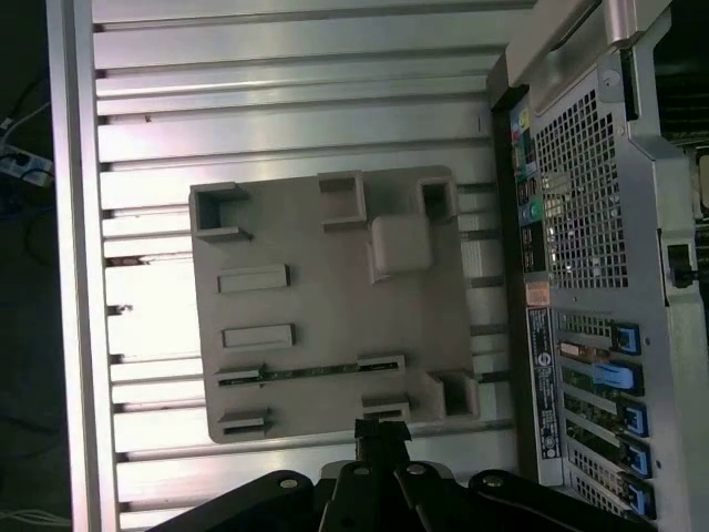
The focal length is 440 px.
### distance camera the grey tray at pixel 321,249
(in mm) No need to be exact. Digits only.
355

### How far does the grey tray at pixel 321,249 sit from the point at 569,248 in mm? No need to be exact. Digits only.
180

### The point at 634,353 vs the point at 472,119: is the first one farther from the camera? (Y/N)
N.

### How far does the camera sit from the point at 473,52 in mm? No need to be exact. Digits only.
373

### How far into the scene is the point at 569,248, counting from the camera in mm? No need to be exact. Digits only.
278

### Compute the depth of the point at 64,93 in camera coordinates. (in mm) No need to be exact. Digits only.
359

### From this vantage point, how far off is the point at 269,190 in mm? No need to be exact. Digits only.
357

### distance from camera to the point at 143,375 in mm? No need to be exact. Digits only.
357

